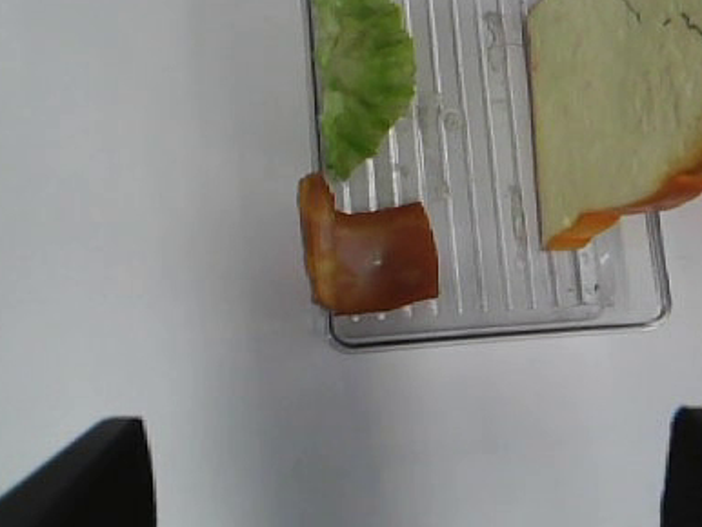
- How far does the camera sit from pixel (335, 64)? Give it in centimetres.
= 37.6
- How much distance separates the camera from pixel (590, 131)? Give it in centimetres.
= 34.4
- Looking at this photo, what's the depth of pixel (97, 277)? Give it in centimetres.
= 36.0
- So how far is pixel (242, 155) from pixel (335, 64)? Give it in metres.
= 0.055
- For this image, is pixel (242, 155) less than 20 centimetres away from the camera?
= Nope
